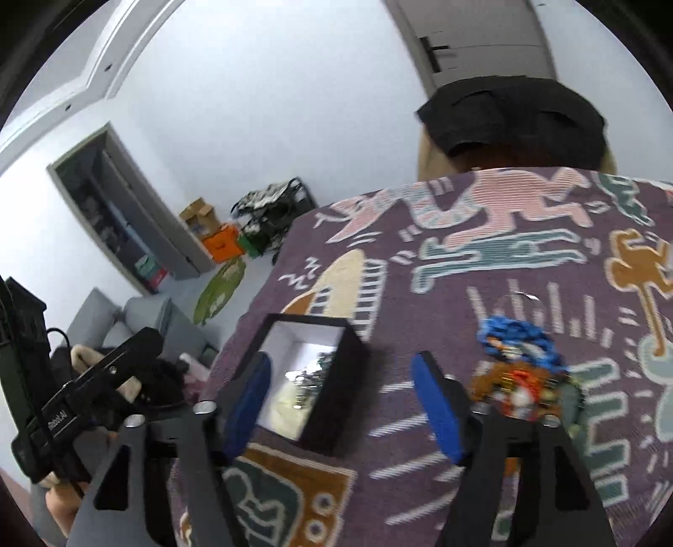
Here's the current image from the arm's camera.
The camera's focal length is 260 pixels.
- Who's closer to the camera, pixel (518,324) or pixel (315,358)? Answer in a sentence.
- Pretty sure it's pixel (518,324).
- Does pixel (459,231) appear deeper in the image than pixel (136,406)? Reply YES or NO.
- NO.
- distance camera pixel (141,239)
(Unit: centimetres) Tell me briefly.
- About 243.2 cm.
- Measure the straight-line distance from pixel (459,231) to pixel (136,406). (Unit: centimetres) Answer in a sentence.
- I get 114.5 cm.
